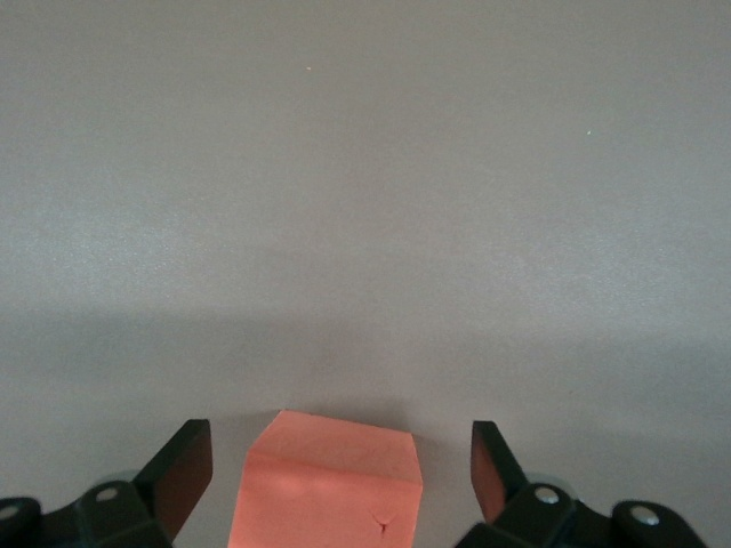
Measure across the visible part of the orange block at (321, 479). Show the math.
Real span ≈ 6.0 cm
Edge pixels: (242, 479), (420, 479)
Apparent span = 420 − 242 = 178 px
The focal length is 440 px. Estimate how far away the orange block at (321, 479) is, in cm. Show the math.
Distance from the camera = focal length × real span ÷ apparent span = 440 × 6.0 ÷ 178 = 14.8 cm
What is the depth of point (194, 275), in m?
0.21
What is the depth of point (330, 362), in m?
0.20
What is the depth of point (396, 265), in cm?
20.6
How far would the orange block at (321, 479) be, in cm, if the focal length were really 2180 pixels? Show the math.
Distance from the camera = focal length × real span ÷ apparent span = 2180 × 6.0 ÷ 178 = 73.5 cm
